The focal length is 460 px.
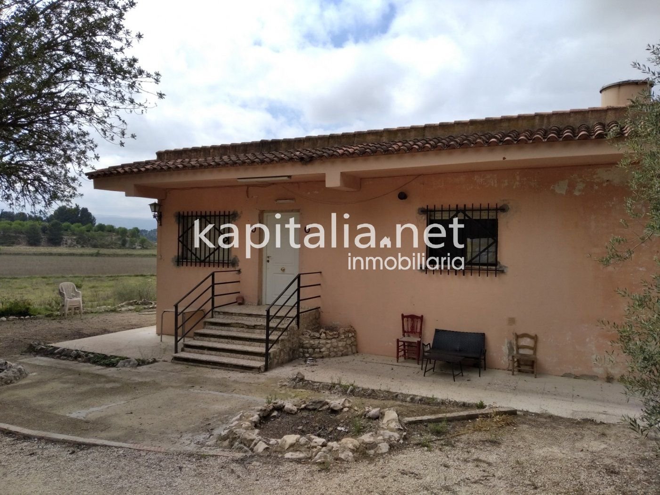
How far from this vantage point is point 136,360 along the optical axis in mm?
8234

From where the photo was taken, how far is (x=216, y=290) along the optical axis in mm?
10070

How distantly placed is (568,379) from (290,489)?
17.2ft

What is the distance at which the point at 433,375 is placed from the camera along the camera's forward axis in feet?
23.9

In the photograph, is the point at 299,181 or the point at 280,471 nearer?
the point at 280,471

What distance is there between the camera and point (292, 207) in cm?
941

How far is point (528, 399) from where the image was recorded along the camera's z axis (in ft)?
20.0

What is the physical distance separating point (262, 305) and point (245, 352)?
1.80 metres

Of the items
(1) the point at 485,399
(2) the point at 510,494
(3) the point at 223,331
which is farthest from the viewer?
(3) the point at 223,331

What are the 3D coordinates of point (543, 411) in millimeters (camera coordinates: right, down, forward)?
(2616, 2010, 5629)

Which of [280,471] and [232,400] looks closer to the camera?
[280,471]

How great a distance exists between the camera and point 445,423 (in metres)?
5.06

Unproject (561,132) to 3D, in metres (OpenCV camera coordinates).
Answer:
(3.29, -1.64, 6.54)

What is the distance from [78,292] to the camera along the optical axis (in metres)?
14.0

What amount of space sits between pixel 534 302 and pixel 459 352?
4.81 ft

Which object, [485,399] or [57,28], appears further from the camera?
[57,28]

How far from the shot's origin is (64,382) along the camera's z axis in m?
7.13

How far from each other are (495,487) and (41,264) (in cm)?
2856

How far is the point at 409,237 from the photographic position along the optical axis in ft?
27.7

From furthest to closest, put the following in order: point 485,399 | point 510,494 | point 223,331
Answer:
point 223,331 > point 485,399 > point 510,494

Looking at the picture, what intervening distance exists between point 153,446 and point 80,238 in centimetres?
3610

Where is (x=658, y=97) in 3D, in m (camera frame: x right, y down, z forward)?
(2.40, -1.10, 3.36)

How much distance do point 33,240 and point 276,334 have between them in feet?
106
